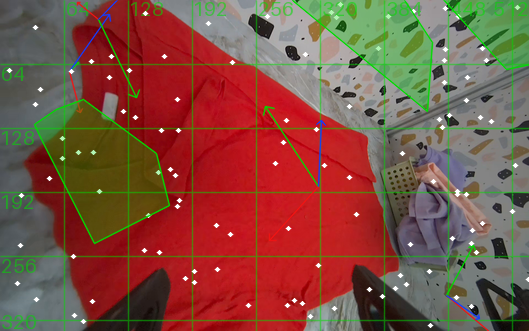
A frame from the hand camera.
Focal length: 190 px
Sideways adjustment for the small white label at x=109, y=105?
Left by 6.0 inches
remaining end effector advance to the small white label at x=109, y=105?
About 5.4 inches
